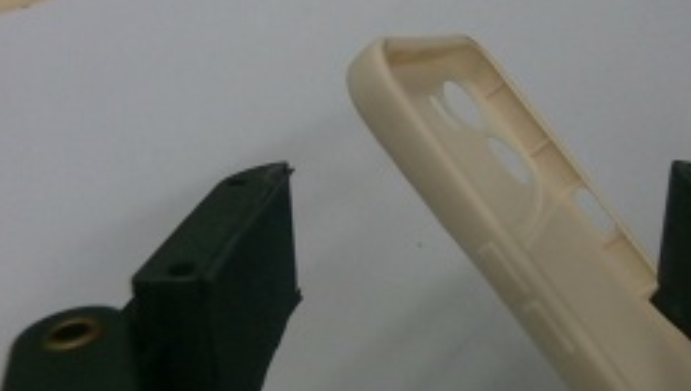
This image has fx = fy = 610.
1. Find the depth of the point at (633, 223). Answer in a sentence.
The point at (633, 223) lies at roughly 11.3in from the camera.
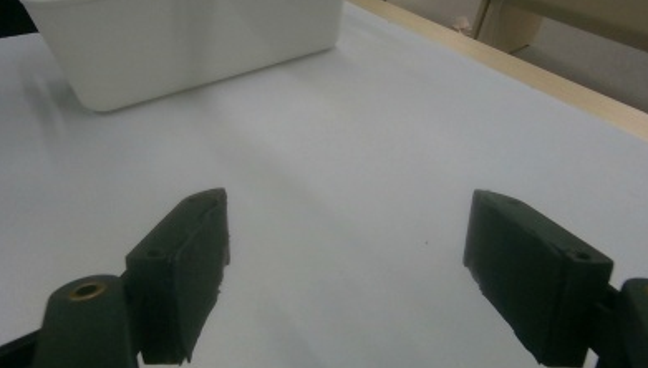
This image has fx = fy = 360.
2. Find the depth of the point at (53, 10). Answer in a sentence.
The point at (53, 10) lies at roughly 9.3in from the camera.
